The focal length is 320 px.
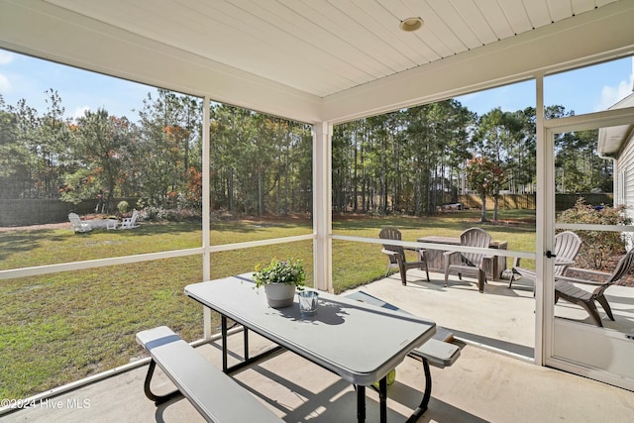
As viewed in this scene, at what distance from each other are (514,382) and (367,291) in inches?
81.1

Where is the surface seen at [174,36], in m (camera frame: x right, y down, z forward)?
(-1.19, -1.47, 2.67)

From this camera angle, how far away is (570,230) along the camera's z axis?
2.61m

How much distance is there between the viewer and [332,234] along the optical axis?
4.52m

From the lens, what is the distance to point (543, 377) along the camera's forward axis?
8.22 ft

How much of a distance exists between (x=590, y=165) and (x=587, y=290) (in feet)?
3.28

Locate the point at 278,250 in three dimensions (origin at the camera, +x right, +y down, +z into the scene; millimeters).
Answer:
(-496, 503, 4129)

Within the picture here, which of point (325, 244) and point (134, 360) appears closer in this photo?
point (134, 360)

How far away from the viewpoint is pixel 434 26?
2.52 metres

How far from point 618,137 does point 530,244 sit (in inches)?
40.7

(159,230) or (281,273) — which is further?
(159,230)

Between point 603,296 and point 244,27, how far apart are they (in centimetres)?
355

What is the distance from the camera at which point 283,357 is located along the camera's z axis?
9.34 ft

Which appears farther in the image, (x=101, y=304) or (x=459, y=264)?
(x=459, y=264)

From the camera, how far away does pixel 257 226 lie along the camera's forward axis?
3820 mm

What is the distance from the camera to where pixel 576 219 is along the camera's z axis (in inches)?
102

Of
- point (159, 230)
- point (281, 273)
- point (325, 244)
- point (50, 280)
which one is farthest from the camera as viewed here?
point (325, 244)

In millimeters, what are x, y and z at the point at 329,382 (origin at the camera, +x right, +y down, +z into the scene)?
(96, 1330, 2463)

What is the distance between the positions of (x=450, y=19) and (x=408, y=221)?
210 centimetres

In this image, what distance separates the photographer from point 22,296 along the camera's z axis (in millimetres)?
2332

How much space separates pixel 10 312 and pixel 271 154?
277 centimetres

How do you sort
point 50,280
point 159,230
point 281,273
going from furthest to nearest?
point 159,230 → point 50,280 → point 281,273

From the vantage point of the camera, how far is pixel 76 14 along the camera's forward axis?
235cm
